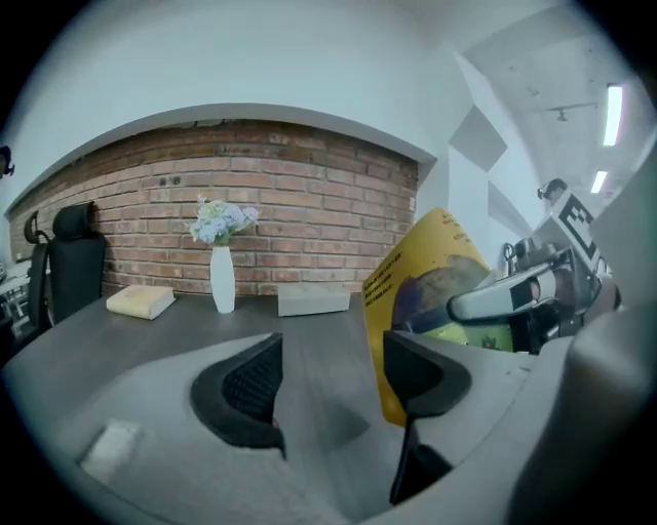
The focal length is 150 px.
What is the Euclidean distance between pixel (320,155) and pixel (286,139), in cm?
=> 14.6
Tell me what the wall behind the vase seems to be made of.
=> It seems to be made of brick.
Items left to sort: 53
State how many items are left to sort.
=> There are 53 items left to sort.
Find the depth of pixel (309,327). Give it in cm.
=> 43.1
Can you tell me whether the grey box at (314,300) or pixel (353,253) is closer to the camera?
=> grey box at (314,300)
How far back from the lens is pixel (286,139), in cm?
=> 50.0
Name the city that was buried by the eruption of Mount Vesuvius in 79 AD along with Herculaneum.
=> Pompeii
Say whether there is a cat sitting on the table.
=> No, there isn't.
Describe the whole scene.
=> A grey table holds a white vase of pale flowers, a cream-coloured book and a light box-shaped item, with a wall and black chairs behind it. A robotic gripper on the right appears to be holding a yellow printed item, and two dark gripper fingers reach in from the bottom.
